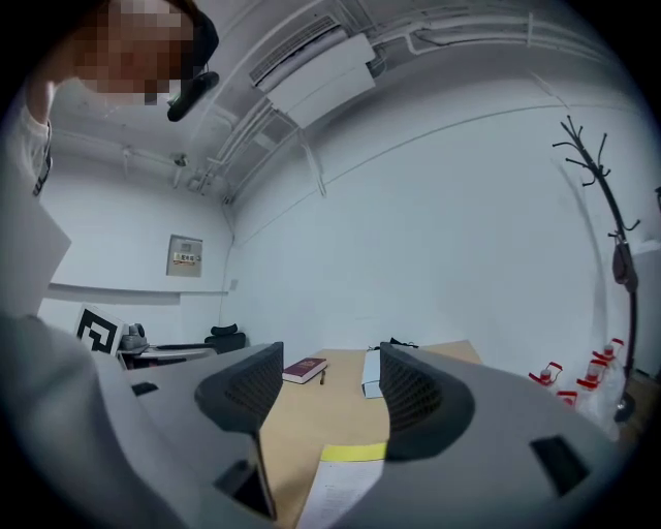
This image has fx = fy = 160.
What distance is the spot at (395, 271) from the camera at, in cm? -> roughly 90.6 centimeters
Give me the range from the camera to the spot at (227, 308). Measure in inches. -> roughly 75.0 inches
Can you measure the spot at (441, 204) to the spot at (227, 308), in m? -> roughly 2.545 meters
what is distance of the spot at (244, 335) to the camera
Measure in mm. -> roughly 1706 millimeters
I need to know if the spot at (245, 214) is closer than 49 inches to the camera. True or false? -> false
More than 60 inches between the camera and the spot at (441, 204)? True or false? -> false
